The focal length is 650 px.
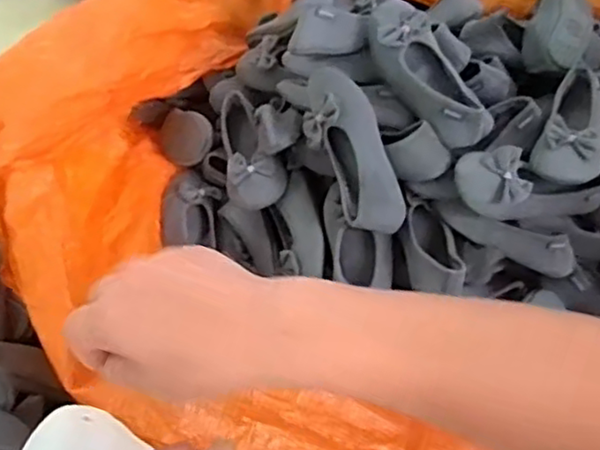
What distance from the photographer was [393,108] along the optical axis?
968 mm

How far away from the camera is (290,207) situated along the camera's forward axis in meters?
1.016

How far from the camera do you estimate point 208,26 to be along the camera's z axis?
125.4 cm

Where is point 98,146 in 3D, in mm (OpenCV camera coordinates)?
(-355, -137, 1160)

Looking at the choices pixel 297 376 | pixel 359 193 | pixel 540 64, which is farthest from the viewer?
pixel 540 64

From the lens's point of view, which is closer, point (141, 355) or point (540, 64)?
point (141, 355)

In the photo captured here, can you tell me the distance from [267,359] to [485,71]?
2.746 feet

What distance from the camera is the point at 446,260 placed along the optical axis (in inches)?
37.57

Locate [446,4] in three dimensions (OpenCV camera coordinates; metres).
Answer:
(0.262, -0.394, 1.173)

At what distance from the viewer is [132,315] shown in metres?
0.322

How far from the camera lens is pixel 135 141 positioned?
1250 millimetres

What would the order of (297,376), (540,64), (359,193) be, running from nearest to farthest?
1. (297,376)
2. (359,193)
3. (540,64)

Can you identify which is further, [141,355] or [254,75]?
[254,75]

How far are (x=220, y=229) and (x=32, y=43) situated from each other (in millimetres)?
404

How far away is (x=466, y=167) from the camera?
0.894 meters

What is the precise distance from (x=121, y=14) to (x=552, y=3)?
71.3 cm

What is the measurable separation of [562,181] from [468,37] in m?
0.334

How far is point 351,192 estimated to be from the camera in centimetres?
91.9

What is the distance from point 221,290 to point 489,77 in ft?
2.687

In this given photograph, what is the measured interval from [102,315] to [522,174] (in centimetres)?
72.0

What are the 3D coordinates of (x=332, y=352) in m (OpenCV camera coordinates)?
(0.015, 0.058, 0.294)

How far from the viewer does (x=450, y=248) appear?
0.955 meters

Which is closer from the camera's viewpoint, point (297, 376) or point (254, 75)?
point (297, 376)
